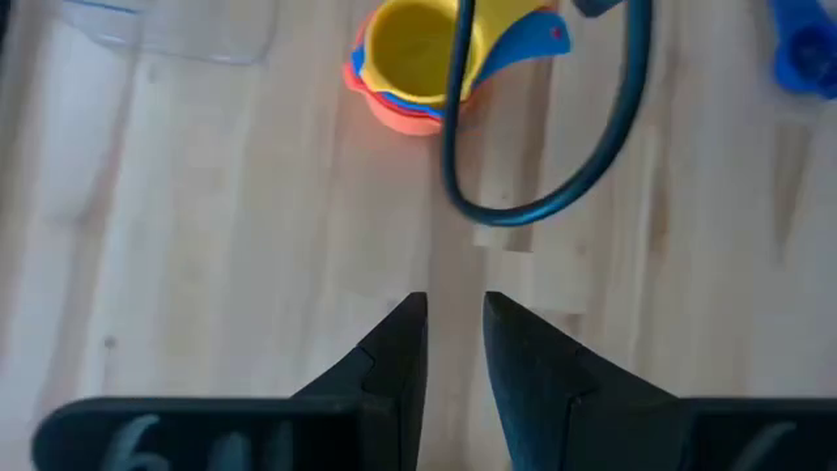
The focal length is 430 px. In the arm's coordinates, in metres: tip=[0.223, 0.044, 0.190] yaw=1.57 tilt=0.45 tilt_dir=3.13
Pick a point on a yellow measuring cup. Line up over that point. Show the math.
Yellow measuring cup: at (408, 41)
Going straight down, the gripper lands at: (434, 293)
Error right in the picture ≈ -0.019 m
Error up in the picture ≈ 0.168 m
Picture right, in the arm's axes = (cos(yaw), sin(yaw)) = (cos(1.57), sin(1.57)) = (0.001, 1.000)
Picture up, in the arm's axes = (-sin(yaw), cos(yaw)) = (-1.000, 0.001)
Move = error right · picture right + error up · picture up = -0.019 · (0.001, 1.000) + 0.168 · (-1.000, 0.001) = (-0.168, -0.019) m
Goal = tip + move = (0.223, 0.044) + (-0.168, -0.019) = (0.055, 0.025) m
Length of the move = √((-0.168)² + (-0.019)²) = 0.169 m
Lined up already (within 0.02 m)? 0.169 ≥ 0.02, so no
